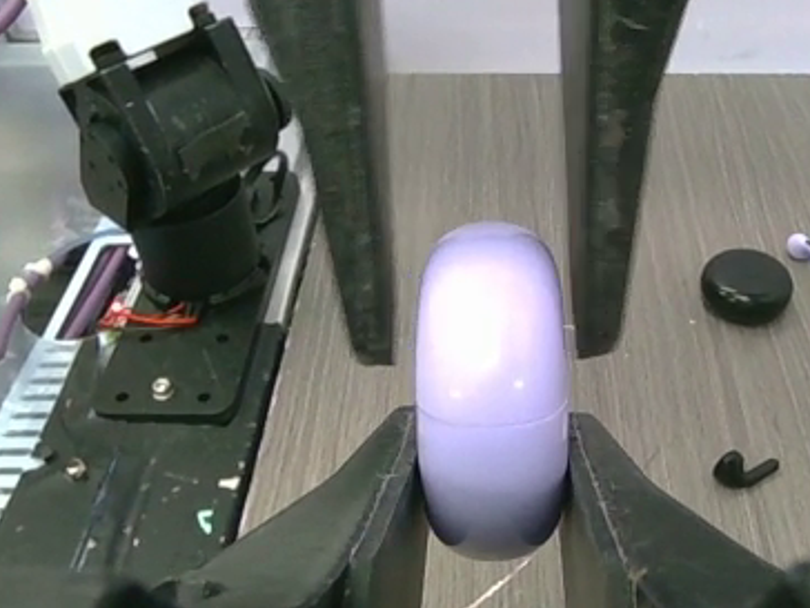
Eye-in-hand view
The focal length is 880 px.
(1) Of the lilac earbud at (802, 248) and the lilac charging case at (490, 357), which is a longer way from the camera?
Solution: lilac earbud
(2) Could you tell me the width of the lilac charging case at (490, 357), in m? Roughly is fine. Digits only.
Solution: 0.02
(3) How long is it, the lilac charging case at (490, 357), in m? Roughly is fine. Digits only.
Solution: 0.05
